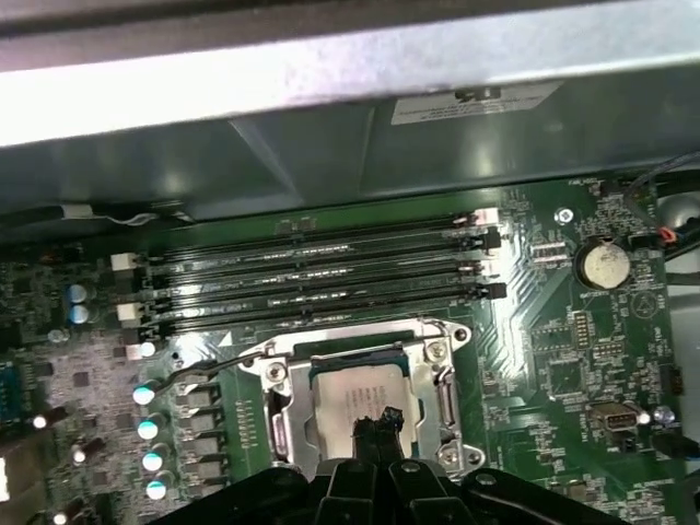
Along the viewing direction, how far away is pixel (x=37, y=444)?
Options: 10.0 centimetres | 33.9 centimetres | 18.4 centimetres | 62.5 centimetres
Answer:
18.4 centimetres
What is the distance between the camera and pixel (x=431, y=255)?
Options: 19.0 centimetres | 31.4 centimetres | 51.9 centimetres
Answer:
19.0 centimetres
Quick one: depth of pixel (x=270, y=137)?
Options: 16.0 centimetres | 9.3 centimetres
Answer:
9.3 centimetres
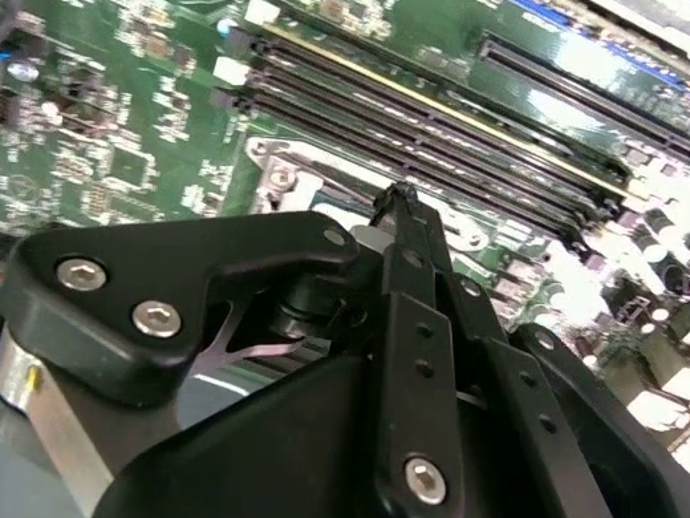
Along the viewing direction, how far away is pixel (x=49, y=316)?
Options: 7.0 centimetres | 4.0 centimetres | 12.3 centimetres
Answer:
7.0 centimetres
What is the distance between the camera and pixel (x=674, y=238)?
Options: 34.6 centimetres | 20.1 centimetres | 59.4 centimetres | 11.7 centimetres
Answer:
20.1 centimetres
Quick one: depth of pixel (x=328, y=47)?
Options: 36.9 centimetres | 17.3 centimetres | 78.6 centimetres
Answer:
17.3 centimetres
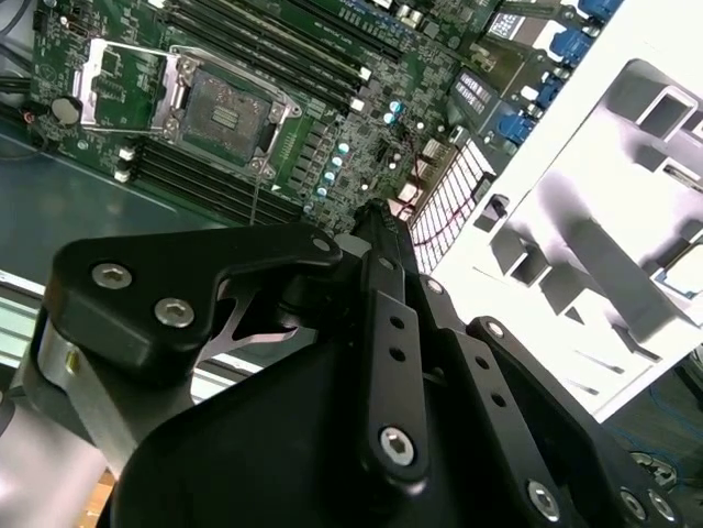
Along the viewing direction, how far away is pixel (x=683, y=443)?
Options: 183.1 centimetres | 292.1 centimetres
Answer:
183.1 centimetres
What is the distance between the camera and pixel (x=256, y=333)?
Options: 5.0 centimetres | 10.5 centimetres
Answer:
10.5 centimetres
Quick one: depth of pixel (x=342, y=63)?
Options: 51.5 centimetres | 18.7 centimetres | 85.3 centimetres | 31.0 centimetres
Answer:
31.0 centimetres
